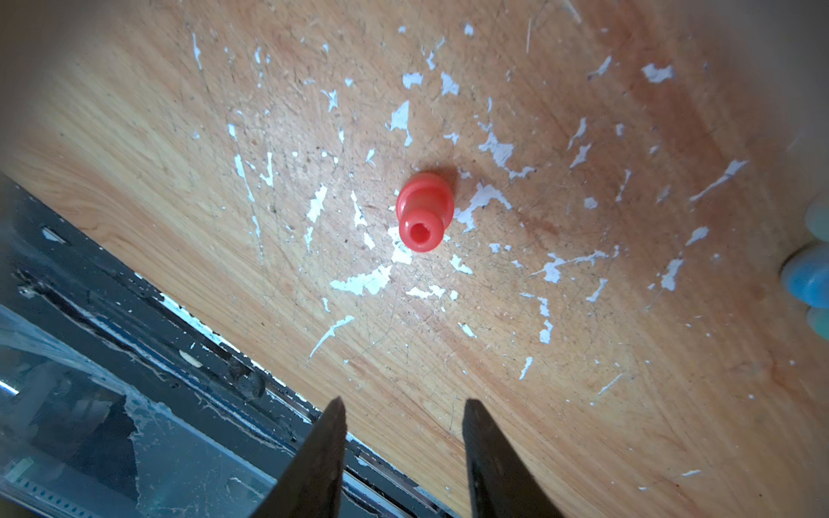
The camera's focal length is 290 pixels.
Query: For the tool to point directly at the red stamp at (423, 210), does it move up or down in the camera picture?
Result: Up.
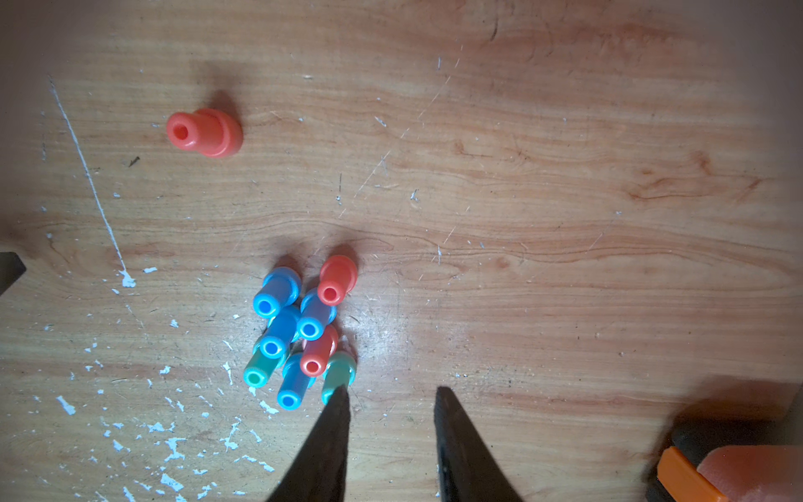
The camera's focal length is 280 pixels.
Query: For the tool to point directly at the orange tool case at (688, 479), does it move up or down in the camera picture?
Result: Down.
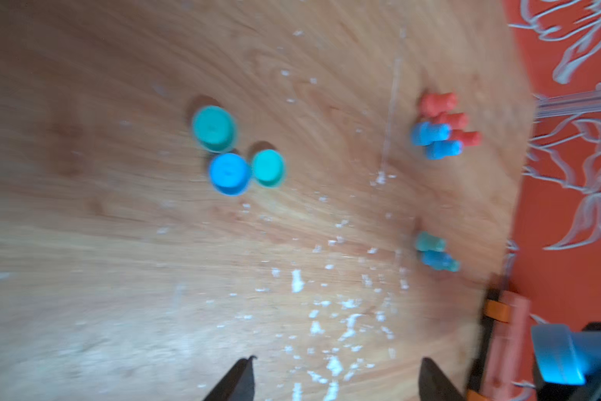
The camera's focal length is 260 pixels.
Query: For the tool to point directly at the blue cap, does it move up or down in the camera picture?
Result: Up.
